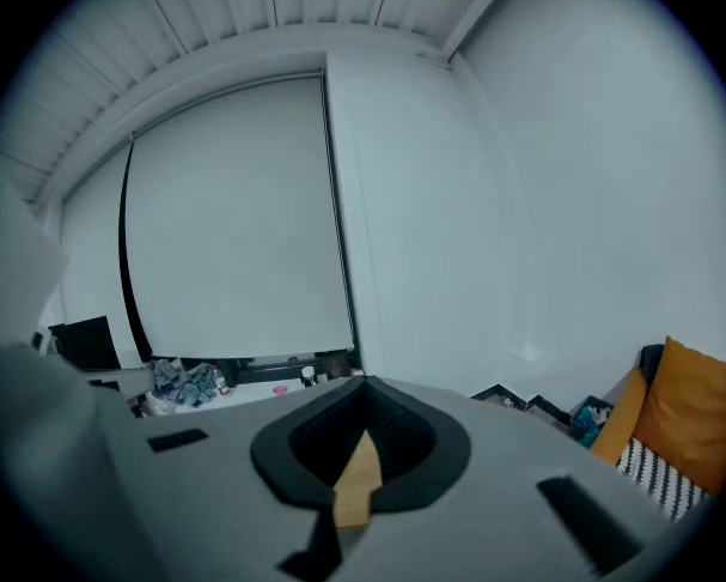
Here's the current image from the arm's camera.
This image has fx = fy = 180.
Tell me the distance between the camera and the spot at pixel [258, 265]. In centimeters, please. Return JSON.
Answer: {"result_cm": 89.9}
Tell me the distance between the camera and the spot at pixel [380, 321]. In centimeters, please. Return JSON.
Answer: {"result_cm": 86.1}
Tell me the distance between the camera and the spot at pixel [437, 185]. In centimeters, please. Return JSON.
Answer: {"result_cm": 83.7}
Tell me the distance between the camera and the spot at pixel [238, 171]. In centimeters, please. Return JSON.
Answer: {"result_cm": 82.9}
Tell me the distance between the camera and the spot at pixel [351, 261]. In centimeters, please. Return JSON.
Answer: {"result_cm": 83.2}
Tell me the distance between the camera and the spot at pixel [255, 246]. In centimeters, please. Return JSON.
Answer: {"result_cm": 88.7}
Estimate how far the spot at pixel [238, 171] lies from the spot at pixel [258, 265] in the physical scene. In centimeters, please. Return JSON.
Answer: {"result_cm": 59.5}
